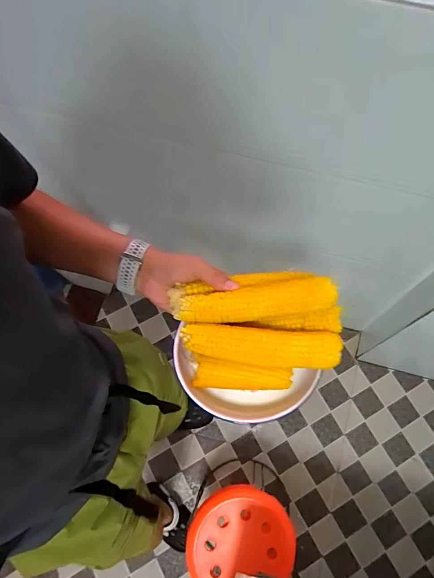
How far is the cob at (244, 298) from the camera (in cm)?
41.1
